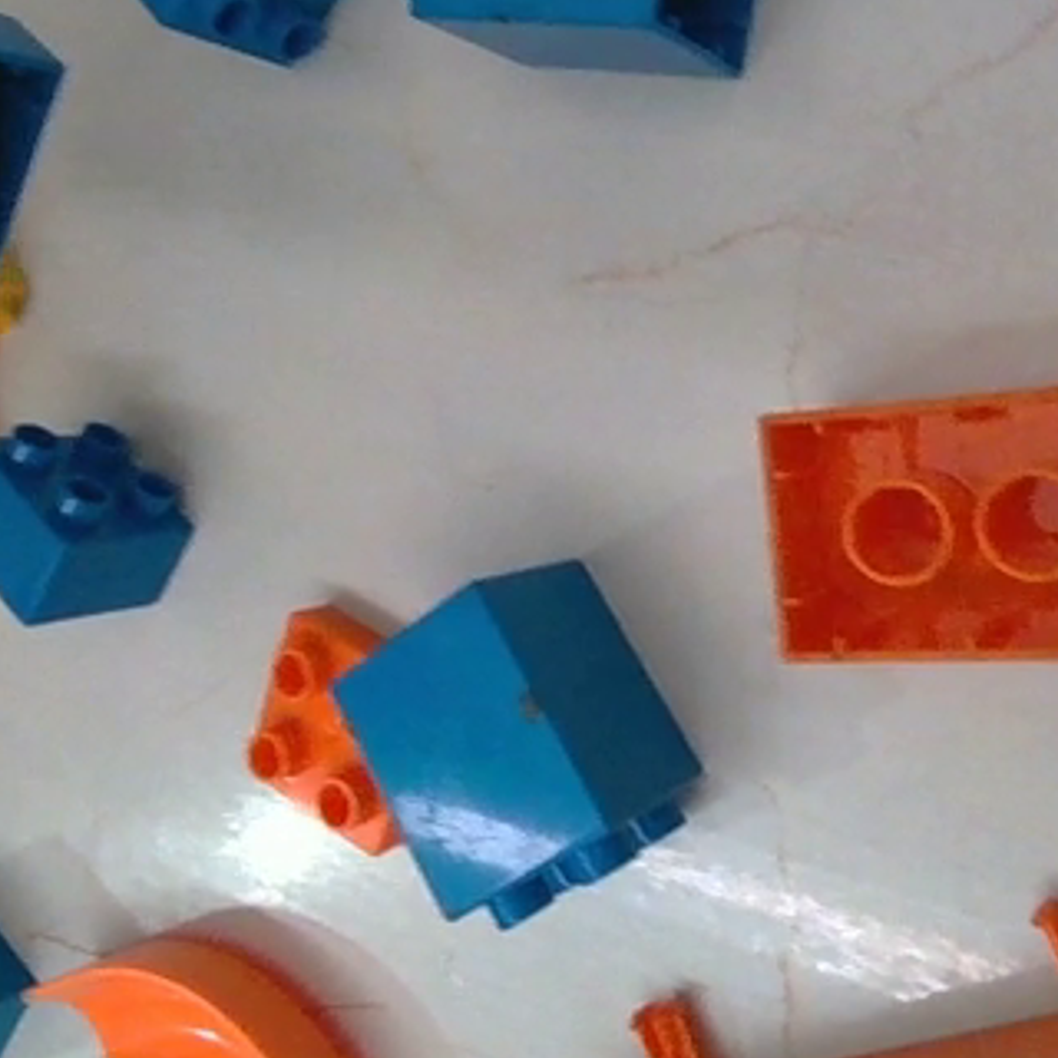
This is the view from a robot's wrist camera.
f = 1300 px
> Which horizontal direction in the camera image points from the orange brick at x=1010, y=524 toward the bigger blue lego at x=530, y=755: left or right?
Left
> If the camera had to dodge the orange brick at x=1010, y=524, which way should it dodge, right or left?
Left
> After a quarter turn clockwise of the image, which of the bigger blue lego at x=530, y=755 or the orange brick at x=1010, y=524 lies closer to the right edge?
The orange brick
